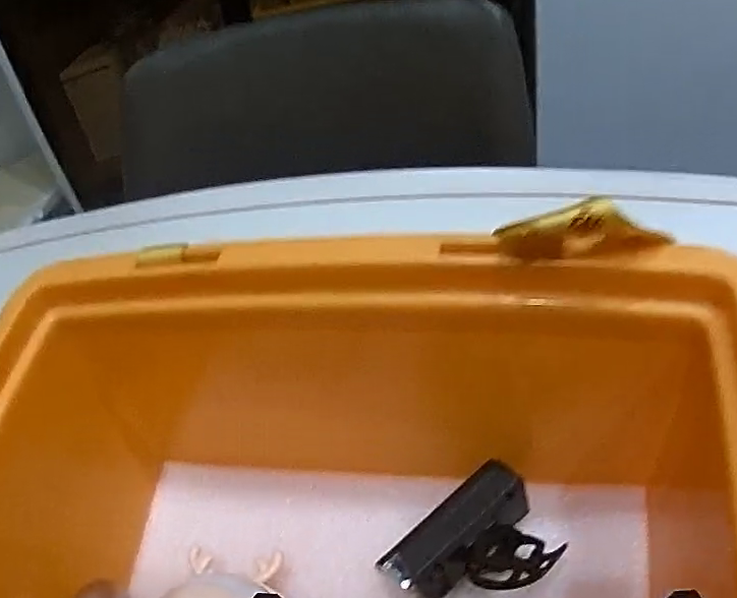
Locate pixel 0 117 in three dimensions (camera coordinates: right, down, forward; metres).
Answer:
(-0.960, -0.520, 1.392)

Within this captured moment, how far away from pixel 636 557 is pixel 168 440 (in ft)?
0.78

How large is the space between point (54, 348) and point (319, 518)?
0.15 meters

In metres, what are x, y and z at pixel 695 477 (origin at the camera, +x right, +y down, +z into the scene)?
(0.108, 0.056, 0.182)

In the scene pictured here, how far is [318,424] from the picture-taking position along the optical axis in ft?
0.90

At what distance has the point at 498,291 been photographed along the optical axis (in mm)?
204

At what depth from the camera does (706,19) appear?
687 mm

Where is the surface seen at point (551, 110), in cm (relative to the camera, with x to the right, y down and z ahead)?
(24.0, -27.1, 82.3)

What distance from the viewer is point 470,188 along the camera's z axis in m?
0.48

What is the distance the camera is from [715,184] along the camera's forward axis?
1.436ft

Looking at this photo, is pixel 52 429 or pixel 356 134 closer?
pixel 52 429

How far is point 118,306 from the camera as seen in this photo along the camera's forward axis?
0.25m

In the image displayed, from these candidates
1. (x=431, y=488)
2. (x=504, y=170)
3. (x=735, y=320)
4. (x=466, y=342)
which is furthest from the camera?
(x=504, y=170)

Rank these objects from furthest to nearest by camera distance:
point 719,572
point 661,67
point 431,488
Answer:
point 661,67, point 431,488, point 719,572

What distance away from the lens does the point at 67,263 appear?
0.836 ft

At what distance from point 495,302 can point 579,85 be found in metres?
0.70

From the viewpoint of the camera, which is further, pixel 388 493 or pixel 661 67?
pixel 661 67

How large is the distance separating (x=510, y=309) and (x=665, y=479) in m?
0.10

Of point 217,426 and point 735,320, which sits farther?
point 217,426

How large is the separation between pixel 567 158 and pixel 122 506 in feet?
2.53

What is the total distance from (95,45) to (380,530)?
1162 mm

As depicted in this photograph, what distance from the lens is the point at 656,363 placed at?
20.4 cm

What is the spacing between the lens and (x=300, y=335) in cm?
23.4
